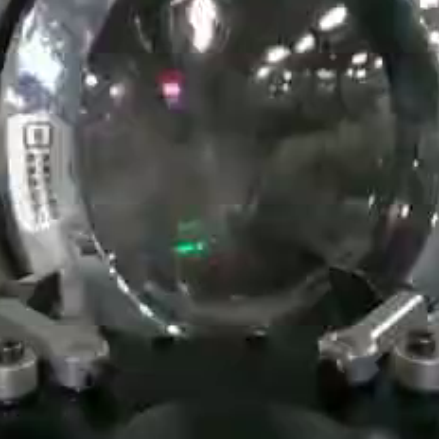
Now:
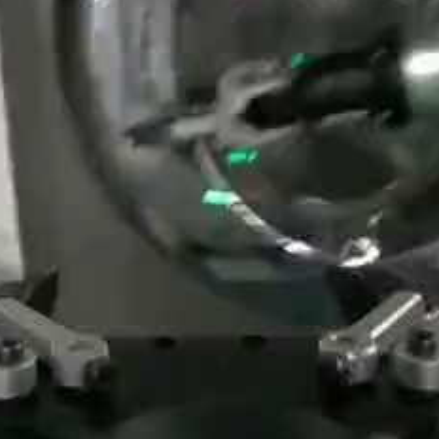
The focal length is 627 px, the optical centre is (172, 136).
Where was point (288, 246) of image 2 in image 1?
hidden
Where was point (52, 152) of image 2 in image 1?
out of view
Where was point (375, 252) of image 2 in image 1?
hidden
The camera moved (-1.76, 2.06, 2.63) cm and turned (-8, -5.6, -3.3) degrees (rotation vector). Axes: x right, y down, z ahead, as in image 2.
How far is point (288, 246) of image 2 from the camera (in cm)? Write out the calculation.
In image 1: hidden, so can't triangulate
Depth ≈ 53.9 cm
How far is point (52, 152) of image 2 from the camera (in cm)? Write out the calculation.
In image 1: out of view, so can't triangulate
Depth ≈ 58.4 cm
